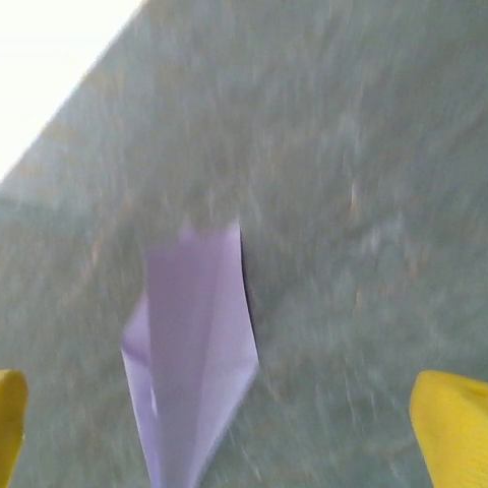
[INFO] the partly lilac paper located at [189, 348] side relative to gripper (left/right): left
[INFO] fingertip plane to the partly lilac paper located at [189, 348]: 16 centimetres
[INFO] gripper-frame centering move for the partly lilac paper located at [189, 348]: left by 2 centimetres, then down by 12 centimetres
